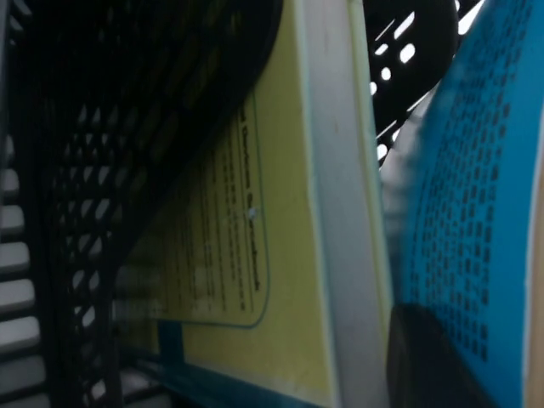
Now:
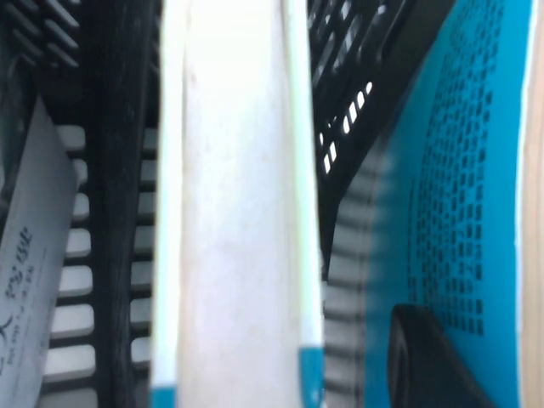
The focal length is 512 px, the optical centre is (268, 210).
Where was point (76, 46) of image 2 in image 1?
[21, 29]
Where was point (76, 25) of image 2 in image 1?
[30, 12]
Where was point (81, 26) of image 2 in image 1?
[34, 14]
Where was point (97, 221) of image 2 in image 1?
[29, 196]
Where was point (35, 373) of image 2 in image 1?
out of view
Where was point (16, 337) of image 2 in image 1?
out of view
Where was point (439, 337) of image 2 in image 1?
on the gripper
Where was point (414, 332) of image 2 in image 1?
on the gripper
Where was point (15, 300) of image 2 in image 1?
out of view
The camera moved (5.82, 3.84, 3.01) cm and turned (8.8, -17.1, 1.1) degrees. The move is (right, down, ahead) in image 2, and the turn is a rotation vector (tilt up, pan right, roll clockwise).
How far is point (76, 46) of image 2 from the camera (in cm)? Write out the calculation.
Match in image 1: (21, 29)
Lens distortion: small
Without the rotation = (21, 29) rotated by (-8.8, 17.1, -1.1) degrees = (194, 128)
Shift in x = 194 - 76 = 118 px
Pixels from centre = 194 - 268 = -74 px
Depth = (focal length * move right - pixels from centre * move ahead) / shift = (512 * 5.82 - (-74) * 3.01) / 118 = (2979.84 - (-222.74)) / 118 = 3202.58 / 118 = 27.1 cm
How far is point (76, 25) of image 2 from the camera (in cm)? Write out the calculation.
Match in image 1: (30, 12)
Lens distortion: small
Without the rotation = (30, 12) rotated by (-8.8, 17.1, -1.1) degrees = (201, 113)
Shift in x = 201 - 76 = 125 px
Pixels from centre = 201 - 268 = -67 px
Depth = (focal length * move right - pixels from centre * move ahead) / shift = (512 * 5.82 - (-67) * 3.01) / 125 = (2979.84 - (-201.67)) / 125 = 3181.51 / 125 = 25.5 cm
